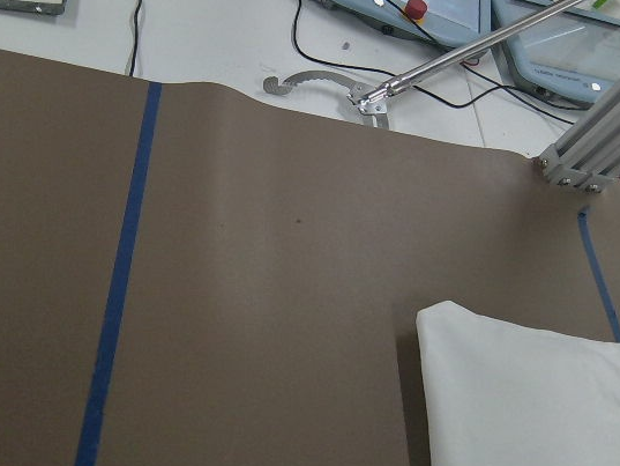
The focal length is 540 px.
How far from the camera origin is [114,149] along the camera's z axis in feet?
1.285

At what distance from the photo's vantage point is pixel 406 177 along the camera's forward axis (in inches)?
18.54

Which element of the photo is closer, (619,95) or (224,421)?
(224,421)

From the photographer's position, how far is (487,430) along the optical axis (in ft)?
1.184

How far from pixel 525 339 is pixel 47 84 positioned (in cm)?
41.1

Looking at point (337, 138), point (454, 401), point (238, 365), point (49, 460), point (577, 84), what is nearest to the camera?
point (49, 460)

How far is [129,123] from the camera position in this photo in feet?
1.342

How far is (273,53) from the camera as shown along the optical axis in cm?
67.2

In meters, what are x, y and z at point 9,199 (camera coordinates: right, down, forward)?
(-0.195, -0.022, 0.346)

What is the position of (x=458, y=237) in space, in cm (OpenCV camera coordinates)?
(12.4, 0.4, 45.2)

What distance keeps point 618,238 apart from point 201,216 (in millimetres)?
394

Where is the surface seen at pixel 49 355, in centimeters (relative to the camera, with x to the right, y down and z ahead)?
(-14.9, 7.0, 30.2)

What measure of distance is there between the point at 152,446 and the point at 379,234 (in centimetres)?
22.8

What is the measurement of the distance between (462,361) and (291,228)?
15.6cm

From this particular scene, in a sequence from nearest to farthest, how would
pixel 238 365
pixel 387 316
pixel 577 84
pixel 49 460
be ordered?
pixel 49 460 → pixel 238 365 → pixel 387 316 → pixel 577 84

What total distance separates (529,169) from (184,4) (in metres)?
0.453

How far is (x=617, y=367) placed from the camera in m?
0.426

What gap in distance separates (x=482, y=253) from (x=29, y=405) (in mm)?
346

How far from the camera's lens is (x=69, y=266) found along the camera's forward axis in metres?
0.334

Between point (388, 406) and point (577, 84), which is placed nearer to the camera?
point (388, 406)

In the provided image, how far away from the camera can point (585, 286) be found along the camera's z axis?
0.467 metres

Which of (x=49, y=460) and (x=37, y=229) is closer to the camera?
(x=49, y=460)

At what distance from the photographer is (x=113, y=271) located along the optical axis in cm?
34.1
